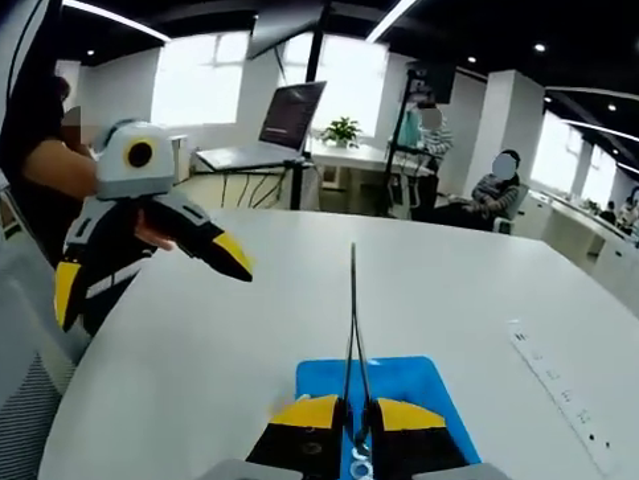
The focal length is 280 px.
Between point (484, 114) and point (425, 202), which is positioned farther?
point (484, 114)

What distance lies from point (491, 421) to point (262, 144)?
0.988 meters

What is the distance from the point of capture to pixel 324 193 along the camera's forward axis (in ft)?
11.740

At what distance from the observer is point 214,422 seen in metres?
0.193

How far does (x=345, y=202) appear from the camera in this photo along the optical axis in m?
3.165

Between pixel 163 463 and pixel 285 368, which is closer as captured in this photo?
pixel 163 463

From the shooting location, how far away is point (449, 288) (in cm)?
43.6

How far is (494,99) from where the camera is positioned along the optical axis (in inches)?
128.93

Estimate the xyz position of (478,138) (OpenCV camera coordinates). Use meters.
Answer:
(2.444, -1.716, 3.739)

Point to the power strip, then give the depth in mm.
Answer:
(564, 393), 211 mm

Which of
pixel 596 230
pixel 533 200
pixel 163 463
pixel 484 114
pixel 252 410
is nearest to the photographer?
pixel 163 463

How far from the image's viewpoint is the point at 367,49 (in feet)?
11.793

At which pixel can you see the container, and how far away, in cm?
[398,374], 22.3 cm

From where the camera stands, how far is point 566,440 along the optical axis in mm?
148

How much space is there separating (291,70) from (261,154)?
148.52 inches

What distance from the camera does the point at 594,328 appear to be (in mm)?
333

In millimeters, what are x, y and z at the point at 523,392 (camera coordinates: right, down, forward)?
(235, 175, 226)

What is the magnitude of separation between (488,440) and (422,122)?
6.178ft

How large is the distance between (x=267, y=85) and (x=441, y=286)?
4366 mm
